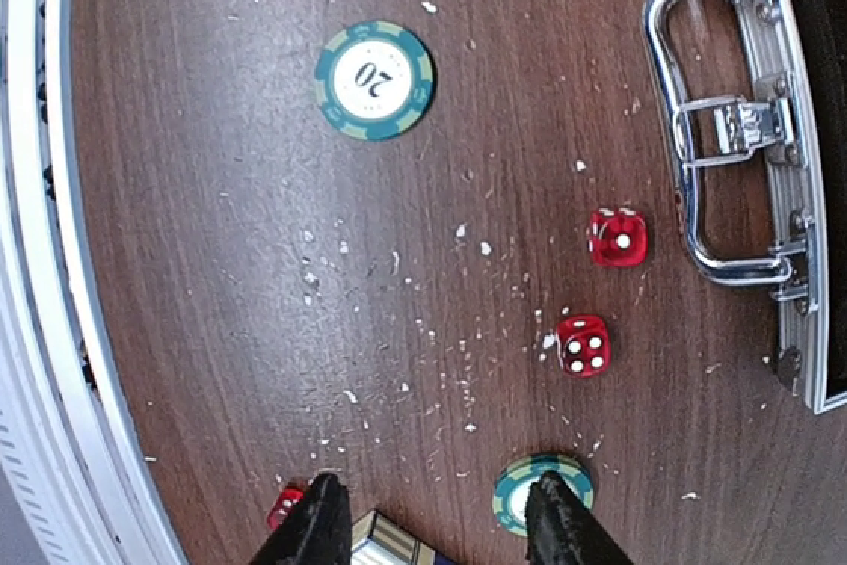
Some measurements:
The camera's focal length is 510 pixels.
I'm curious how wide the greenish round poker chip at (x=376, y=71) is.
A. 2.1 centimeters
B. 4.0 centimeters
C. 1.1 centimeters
B
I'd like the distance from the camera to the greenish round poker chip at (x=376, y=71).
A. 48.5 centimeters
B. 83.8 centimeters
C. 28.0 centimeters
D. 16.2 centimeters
D
